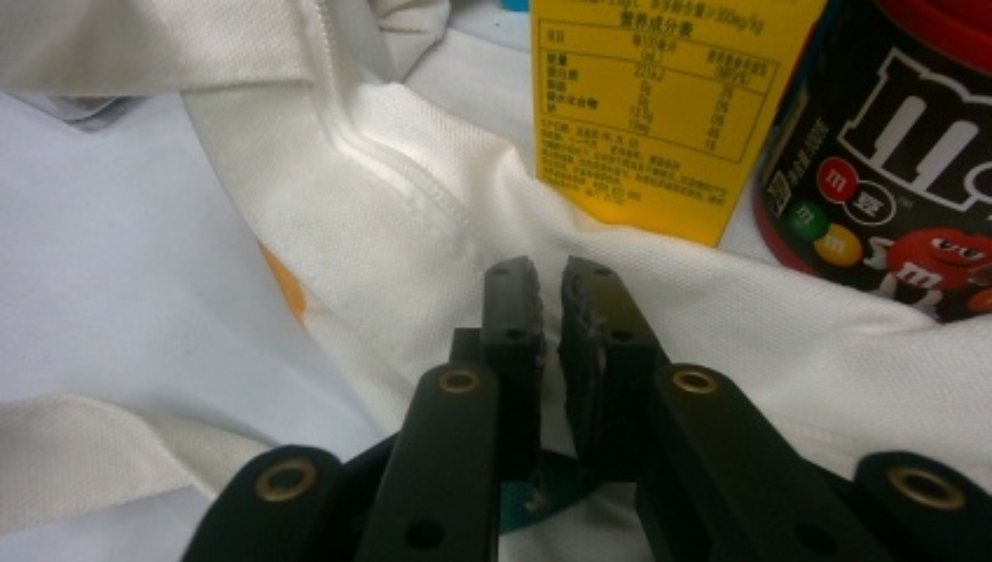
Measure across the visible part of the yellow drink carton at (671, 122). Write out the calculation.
Real size ≈ 4.1 cm
Endpoints: (534, 122), (770, 122)
Size in pixels = 770 − 534 = 236 px
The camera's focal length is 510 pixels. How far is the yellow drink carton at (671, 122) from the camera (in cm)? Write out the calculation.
Distance = focal length × real size ÷ size in pixels = 510 × 4.1 ÷ 236 = 8.9 cm
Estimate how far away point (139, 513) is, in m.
0.10
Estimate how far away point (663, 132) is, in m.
0.09
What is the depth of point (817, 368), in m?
0.10
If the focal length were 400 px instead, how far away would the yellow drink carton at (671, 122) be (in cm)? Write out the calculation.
Distance = focal length × real size ÷ size in pixels = 400 × 4.1 ÷ 236 = 6.9 cm
